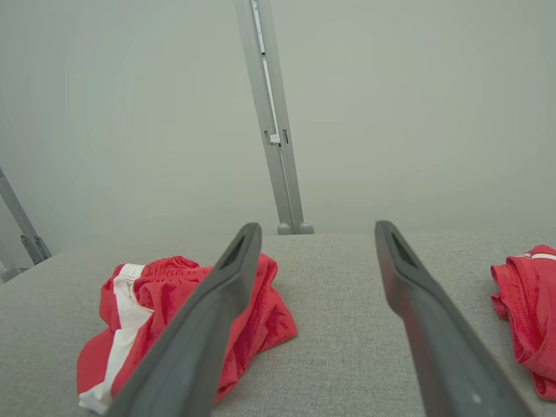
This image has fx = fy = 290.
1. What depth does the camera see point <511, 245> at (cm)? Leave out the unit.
36.0
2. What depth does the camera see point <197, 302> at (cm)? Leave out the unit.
7.7
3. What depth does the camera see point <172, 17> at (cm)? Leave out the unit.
68.9
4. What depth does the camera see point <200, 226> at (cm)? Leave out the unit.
92.7
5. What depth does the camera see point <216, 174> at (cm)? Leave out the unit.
83.2
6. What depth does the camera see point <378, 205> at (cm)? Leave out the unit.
72.2
